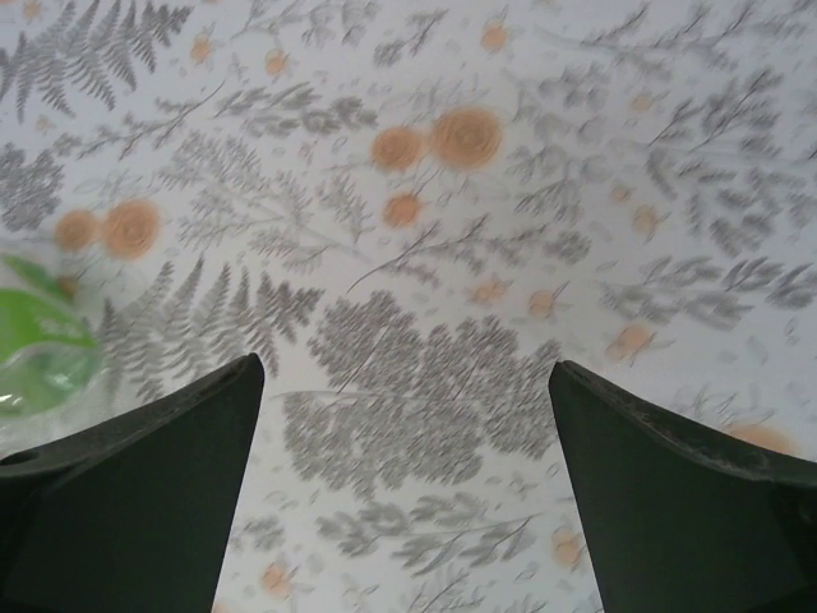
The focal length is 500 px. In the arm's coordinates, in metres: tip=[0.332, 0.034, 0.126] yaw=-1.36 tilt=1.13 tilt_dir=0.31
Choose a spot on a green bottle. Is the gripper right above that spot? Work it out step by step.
Green bottle: at (49, 351)
Where the gripper would land: (451, 396)
Error right in the image ≈ -0.206 m
Error up in the image ≈ 0.021 m
Image right, in the arm's axes = (cos(yaw), sin(yaw)) = (cos(-1.36), sin(-1.36)) = (0.209, -0.978)
Image up, in the arm's axes = (-sin(yaw), cos(yaw)) = (0.978, 0.209)
Move = error right × image right + error up × image up = -0.206 × (0.209, -0.978) + 0.021 × (0.978, 0.209) = (-0.023, 0.206) m
New position = tip + move = (0.332, 0.034) + (-0.023, 0.206) = (0.309, 0.240) m
Length of the move = √((-0.023)² + 0.206²) = 0.207 m
Lined up (within 0.02 m)? 0.207 ≥ 0.02, so no
